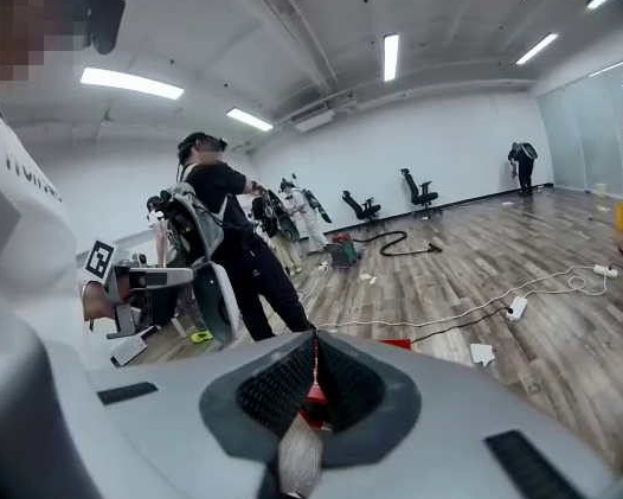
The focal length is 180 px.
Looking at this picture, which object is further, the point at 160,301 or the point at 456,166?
the point at 456,166

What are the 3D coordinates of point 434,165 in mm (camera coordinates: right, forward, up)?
(2861, 3445, 1964)

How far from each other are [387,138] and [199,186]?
4332 millimetres

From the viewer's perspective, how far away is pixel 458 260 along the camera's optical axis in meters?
1.585

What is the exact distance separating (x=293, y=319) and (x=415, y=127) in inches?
184.68

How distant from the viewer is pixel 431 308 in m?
1.165

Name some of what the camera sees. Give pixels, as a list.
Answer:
- red box (403, 344)

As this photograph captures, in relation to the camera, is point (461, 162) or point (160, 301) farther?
point (461, 162)

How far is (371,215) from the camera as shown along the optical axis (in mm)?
4109

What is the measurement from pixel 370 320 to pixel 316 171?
160.02 inches

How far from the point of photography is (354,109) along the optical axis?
3.319 m

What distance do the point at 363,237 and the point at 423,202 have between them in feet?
5.480

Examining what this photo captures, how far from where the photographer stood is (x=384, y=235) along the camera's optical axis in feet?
10.612

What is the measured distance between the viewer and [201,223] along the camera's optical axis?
806mm

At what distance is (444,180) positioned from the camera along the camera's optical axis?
3.465 metres

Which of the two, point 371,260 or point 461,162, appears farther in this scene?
point 461,162

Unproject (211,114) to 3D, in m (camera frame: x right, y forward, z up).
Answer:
(-1.946, 2.699, 2.576)

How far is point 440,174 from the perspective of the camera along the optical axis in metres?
3.466
